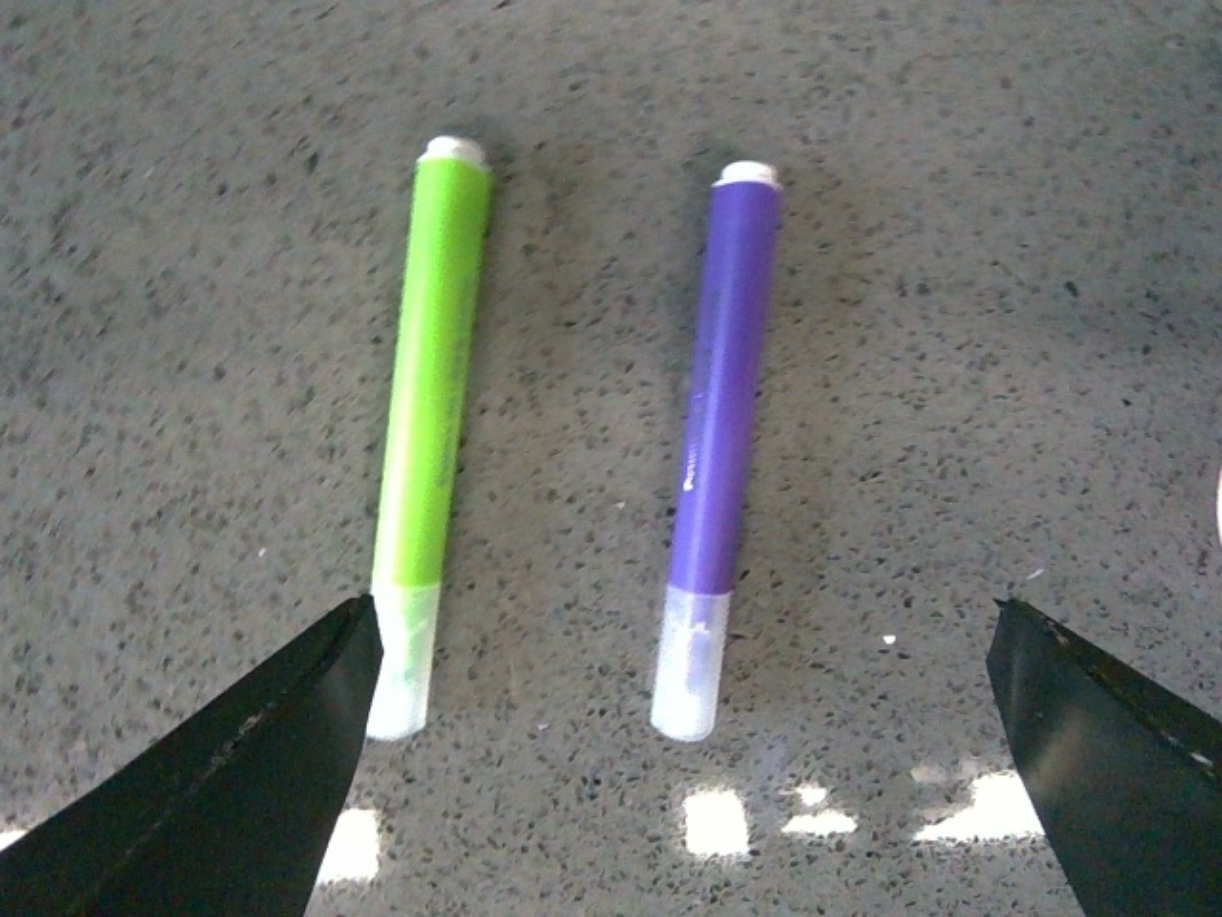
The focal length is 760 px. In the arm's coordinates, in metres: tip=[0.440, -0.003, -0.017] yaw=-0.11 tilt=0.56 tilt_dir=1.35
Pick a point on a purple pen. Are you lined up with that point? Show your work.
Purple pen: pixel (745, 211)
Spot straight below the gripper: (619, 569)
Error right in the image ≈ 0.023 m
Error up in the image ≈ 0.081 m
Image right, in the arm's axes = (cos(yaw), sin(yaw)) = (cos(-0.11), sin(-0.11)) = (0.994, -0.110)
Image up, in the arm's axes = (-sin(yaw), cos(yaw)) = (0.110, 0.994)
Move = error right · image right + error up · image up = 0.023 · (0.994, -0.110) + 0.081 · (0.110, 0.994) = (0.032, 0.078) m
Target = tip + move = (0.440, -0.003) + (0.032, 0.078) = (0.472, 0.075) m
Length of the move = √(0.032² + 0.078²) = 0.084 m
Lined up (within 0.02 m)? 0.084 ≥ 0.02, so no
